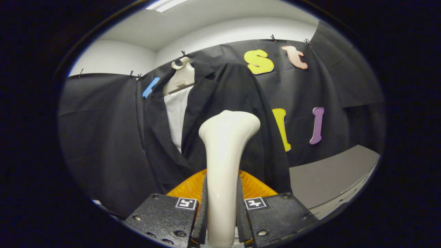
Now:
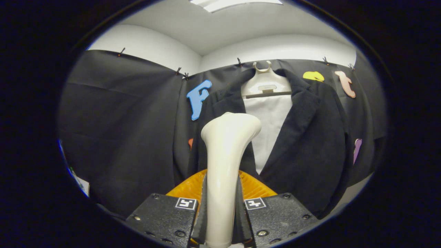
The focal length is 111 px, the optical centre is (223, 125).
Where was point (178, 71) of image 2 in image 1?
[131, 74]
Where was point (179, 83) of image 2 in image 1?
[134, 85]
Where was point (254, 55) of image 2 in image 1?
[203, 43]
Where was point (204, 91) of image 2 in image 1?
hidden
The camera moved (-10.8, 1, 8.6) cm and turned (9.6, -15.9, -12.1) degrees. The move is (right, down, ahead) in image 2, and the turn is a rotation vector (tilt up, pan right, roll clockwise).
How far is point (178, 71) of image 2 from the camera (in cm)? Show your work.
Match in image 1: (131, 74)
Lens distortion: too large to triangulate
Depth by eye ≈ 84.4 cm
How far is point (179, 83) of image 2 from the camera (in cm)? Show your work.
Match in image 1: (134, 85)
Lens distortion: too large to triangulate
Depth by eye ≈ 86.8 cm
